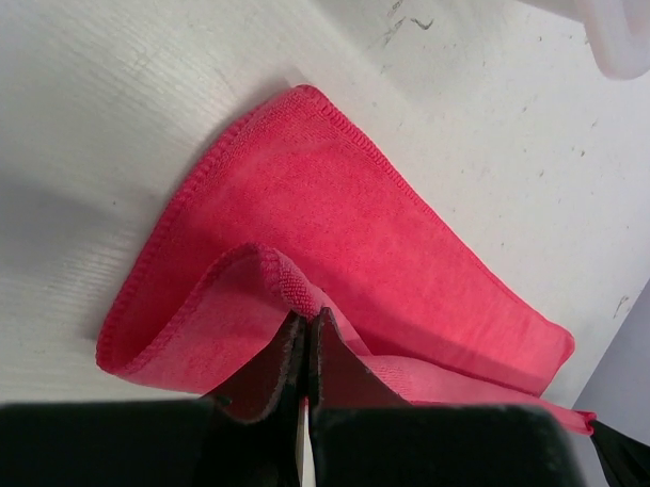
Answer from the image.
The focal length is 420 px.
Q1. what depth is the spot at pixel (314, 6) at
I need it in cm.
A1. 17.1

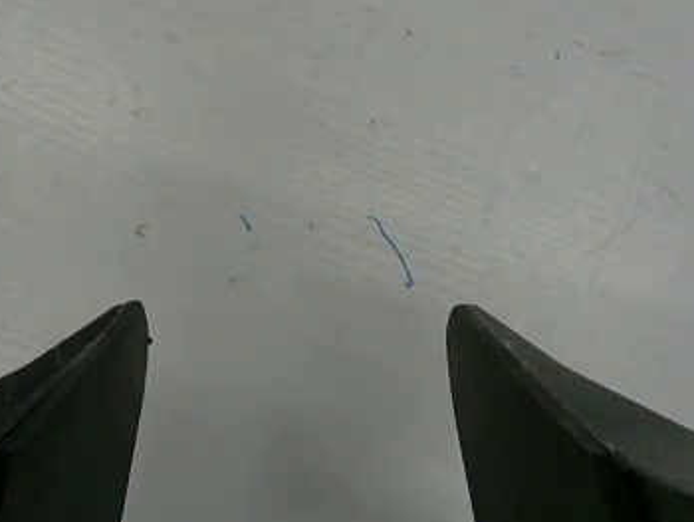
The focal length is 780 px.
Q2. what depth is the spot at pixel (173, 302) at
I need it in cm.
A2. 23.1

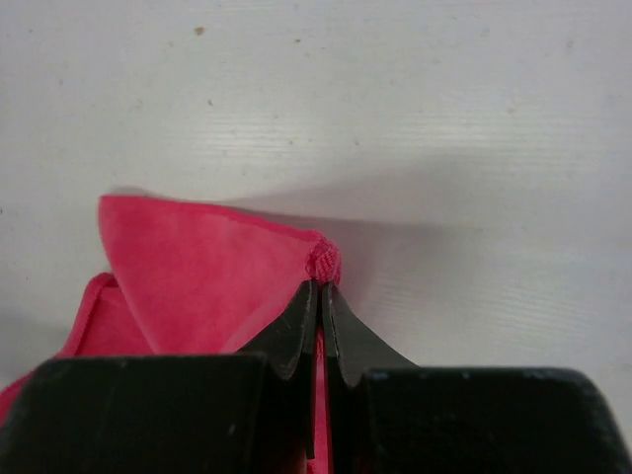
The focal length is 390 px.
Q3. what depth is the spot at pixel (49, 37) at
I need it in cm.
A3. 29.5

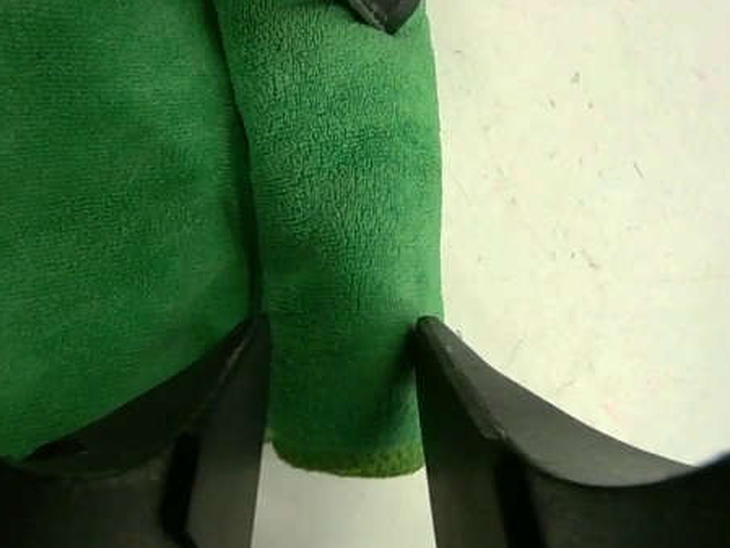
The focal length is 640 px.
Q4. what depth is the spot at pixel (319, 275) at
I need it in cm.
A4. 14.8

